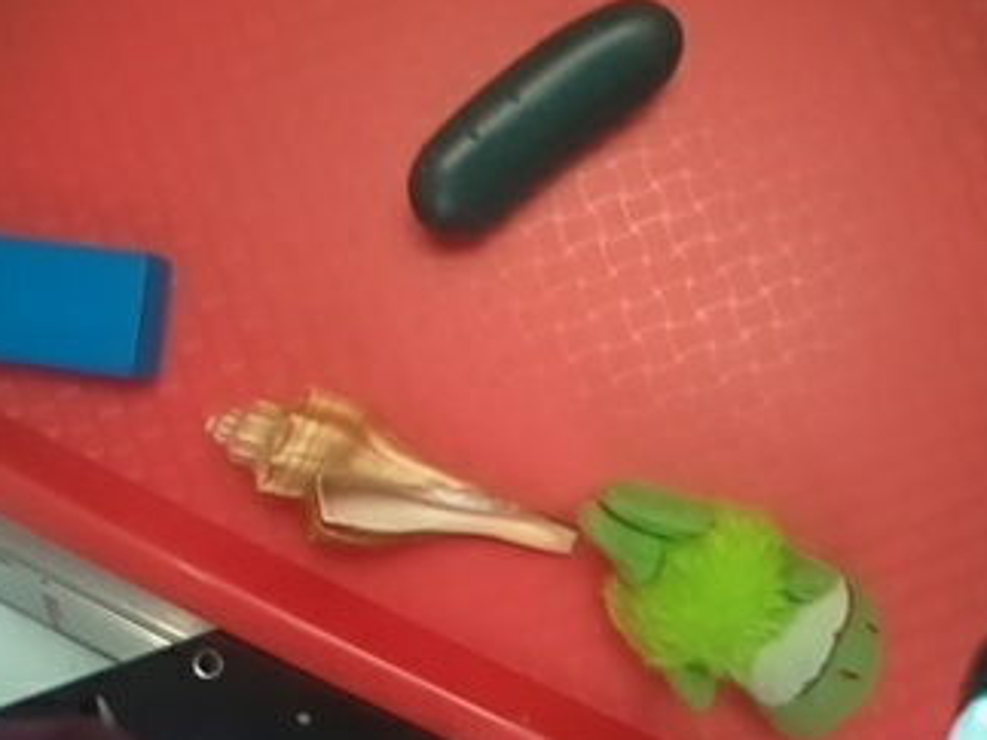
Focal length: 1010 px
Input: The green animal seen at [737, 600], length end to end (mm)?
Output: Approximately 70 mm.
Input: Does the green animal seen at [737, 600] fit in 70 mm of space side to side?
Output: Yep.
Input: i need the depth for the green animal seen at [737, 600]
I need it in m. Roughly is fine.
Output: Somewhere near 0.20 m.
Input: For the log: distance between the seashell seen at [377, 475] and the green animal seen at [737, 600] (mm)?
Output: 79 mm
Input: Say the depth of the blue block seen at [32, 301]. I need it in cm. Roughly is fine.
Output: Close to 23 cm.
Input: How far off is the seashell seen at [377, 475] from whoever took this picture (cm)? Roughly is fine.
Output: Looks like 21 cm.
